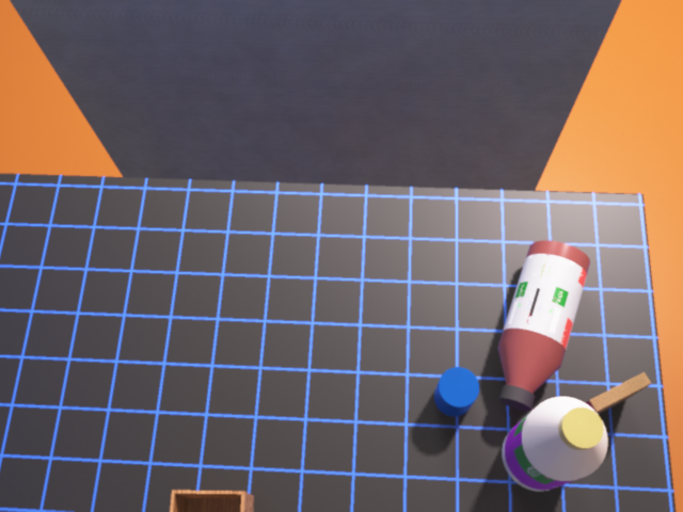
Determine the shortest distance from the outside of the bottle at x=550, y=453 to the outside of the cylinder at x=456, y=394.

42 mm

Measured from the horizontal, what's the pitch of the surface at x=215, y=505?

0 deg

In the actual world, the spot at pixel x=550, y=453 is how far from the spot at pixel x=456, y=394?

119 mm

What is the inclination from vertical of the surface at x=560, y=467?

31 deg

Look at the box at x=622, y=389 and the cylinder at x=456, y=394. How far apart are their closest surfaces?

92 mm

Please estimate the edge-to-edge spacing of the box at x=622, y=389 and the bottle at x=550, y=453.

15 mm

